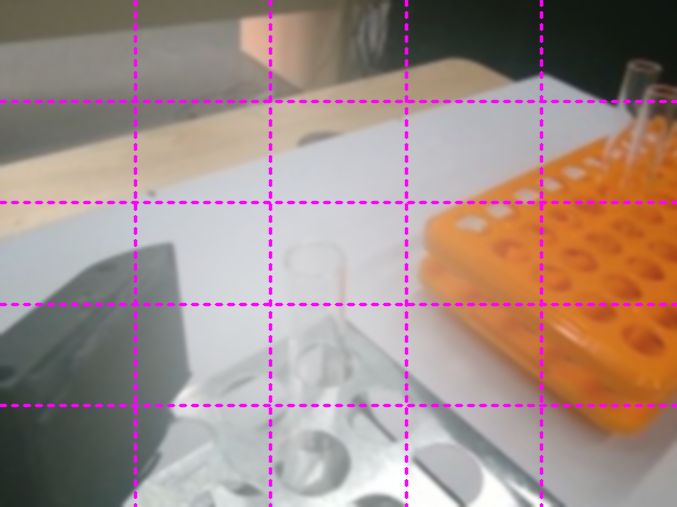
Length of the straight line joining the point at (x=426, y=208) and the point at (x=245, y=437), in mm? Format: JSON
{"result_mm": 246}
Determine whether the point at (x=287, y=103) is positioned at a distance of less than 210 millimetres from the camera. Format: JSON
{"result": false}
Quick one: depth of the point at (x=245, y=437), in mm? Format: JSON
{"result_mm": 154}
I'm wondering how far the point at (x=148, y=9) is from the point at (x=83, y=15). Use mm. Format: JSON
{"result_mm": 148}
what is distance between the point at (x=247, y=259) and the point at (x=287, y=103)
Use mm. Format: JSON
{"result_mm": 231}
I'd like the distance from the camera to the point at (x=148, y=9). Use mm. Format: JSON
{"result_mm": 1501}
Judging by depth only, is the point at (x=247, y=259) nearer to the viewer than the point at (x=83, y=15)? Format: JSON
{"result": true}
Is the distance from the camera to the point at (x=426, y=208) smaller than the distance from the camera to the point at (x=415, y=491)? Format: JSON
{"result": false}
